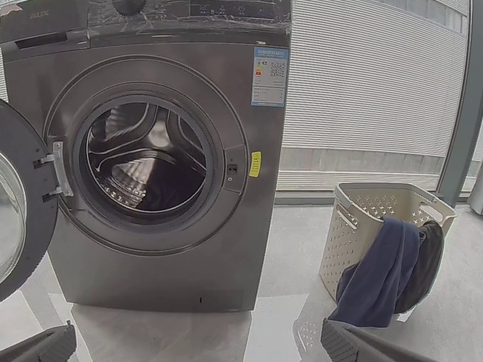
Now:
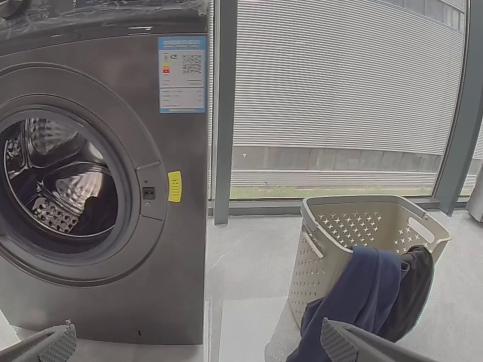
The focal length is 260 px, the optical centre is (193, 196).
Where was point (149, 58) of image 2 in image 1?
[246, 62]
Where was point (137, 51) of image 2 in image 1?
[237, 55]
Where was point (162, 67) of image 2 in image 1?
[255, 70]
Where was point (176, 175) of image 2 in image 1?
[257, 155]
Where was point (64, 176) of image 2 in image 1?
[122, 162]
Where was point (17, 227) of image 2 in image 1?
[96, 203]
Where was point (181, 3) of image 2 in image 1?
[274, 23]
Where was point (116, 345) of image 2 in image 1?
[174, 315]
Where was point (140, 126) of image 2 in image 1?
[233, 114]
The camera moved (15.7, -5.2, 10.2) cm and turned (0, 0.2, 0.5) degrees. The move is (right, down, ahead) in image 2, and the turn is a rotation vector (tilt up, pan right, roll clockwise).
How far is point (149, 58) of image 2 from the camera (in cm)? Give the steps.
In image 1: (246, 62)
Lens distortion: too large to triangulate
Depth by eye ≈ 34.2 cm
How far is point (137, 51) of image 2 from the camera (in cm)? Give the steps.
In image 1: (237, 55)
Lens distortion: too large to triangulate
Depth by eye ≈ 33.7 cm
